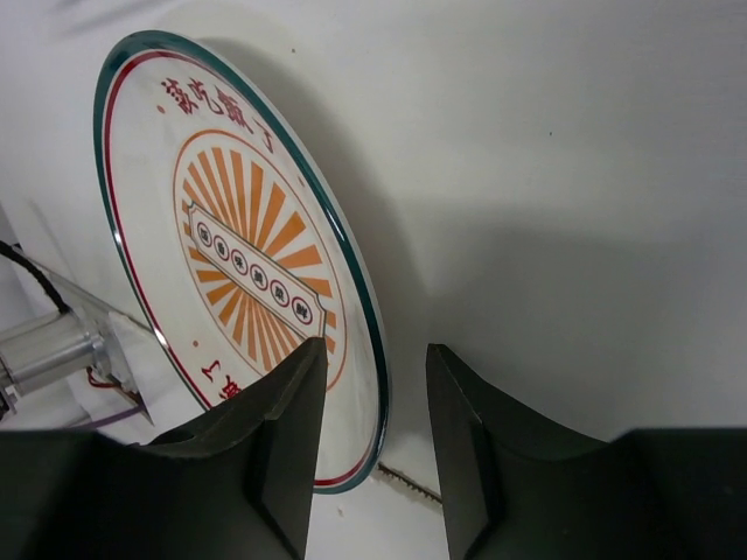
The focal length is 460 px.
Question: How far in front of the tool tip does the round petal-patterned plate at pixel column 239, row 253 sit along the approach axis, ignoring sideways offset?
Answer: Roughly 2.5 in

Question: Does the round petal-patterned plate sit on the left-hand side of the gripper in this picture? Answer yes or no.
Answer: Yes

